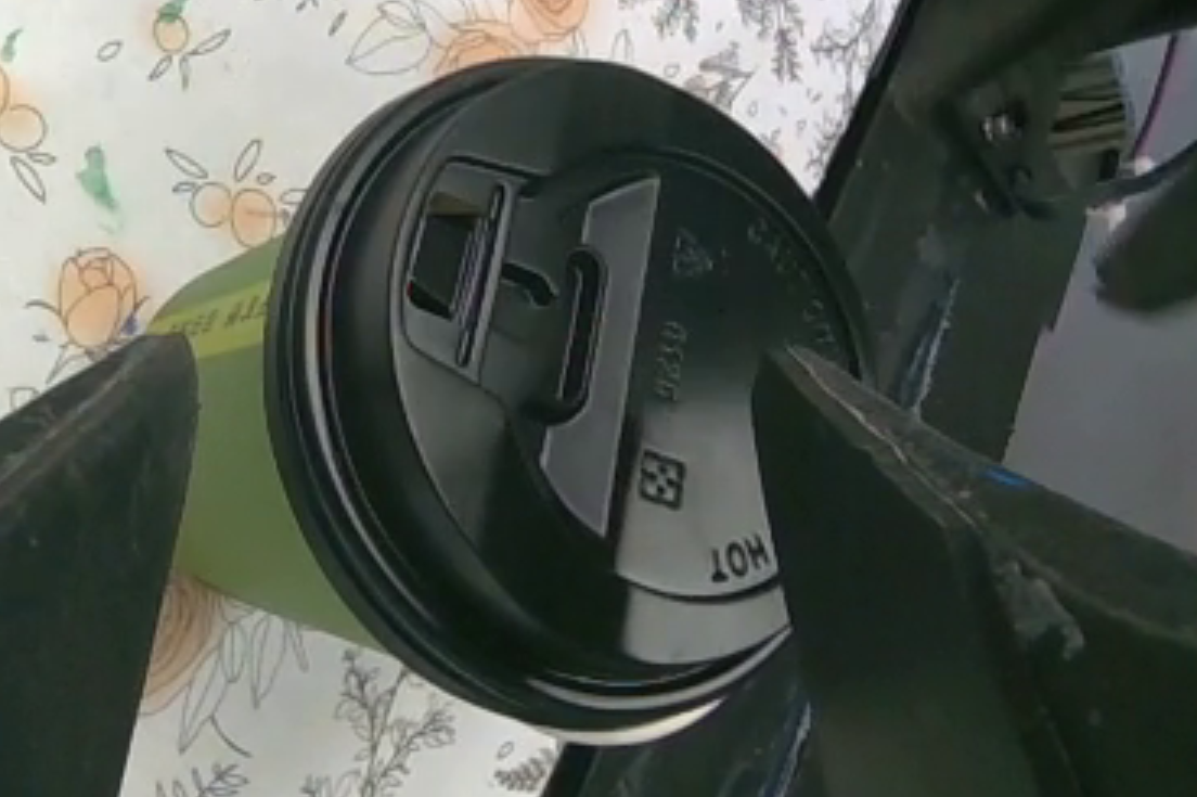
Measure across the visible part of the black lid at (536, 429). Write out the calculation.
Physical span ≈ 8.3 cm
Edges: (466, 694), (633, 72)
Apparent span = √((633 - 466)² + (694 - 72)²) = 644 px
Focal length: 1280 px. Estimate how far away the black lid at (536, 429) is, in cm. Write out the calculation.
Distance = focal length · physical span / apparent span = 1280 · 8.3 / 644 = 16.5 cm
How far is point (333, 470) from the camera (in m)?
0.146
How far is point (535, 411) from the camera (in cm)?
15.3
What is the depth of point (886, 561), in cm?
10.0
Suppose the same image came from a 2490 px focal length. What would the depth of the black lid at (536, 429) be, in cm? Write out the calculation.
Distance = focal length · physical span / apparent span = 2490 · 8.3 / 644 = 32.1 cm
